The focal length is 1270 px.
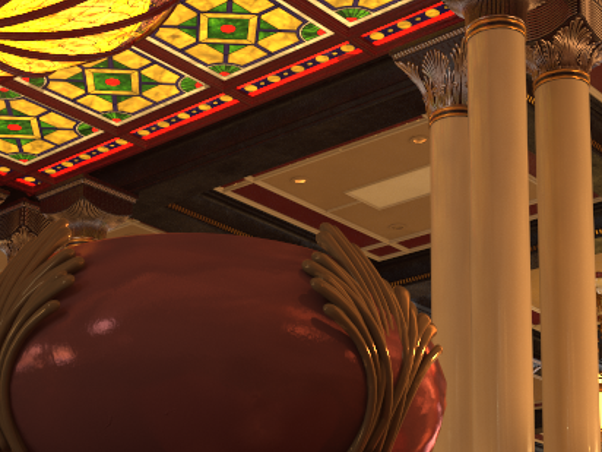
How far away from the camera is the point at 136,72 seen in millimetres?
10272

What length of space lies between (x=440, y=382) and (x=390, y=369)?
8 cm

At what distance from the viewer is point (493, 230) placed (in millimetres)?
7515

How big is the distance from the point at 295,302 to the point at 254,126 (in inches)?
405

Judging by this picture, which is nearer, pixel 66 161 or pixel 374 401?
pixel 374 401

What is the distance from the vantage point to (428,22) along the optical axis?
9.61 m

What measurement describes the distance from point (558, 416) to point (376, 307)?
24.2 feet

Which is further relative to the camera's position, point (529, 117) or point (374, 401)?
point (529, 117)

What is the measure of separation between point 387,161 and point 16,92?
3.42 meters

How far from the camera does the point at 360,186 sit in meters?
12.4

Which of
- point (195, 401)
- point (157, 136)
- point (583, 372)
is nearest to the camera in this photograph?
point (195, 401)

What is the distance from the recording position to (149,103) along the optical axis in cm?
1076

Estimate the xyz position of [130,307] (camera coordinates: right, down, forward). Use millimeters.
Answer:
(-82, 40, 618)

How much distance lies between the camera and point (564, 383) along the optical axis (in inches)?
308

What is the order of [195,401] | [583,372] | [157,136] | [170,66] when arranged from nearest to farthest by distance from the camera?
[195,401]
[583,372]
[170,66]
[157,136]

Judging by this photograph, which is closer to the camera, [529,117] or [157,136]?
[529,117]

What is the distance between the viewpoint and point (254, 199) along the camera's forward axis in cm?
1274

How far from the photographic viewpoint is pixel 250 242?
0.67 metres

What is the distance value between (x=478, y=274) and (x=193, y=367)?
6.96 metres

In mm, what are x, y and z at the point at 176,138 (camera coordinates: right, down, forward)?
(-1102, -743, 11336)

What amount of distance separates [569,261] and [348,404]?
25.1 ft

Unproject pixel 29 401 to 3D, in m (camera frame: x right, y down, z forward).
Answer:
(-0.13, 0.09, 0.62)

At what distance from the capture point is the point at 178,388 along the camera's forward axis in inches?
23.8
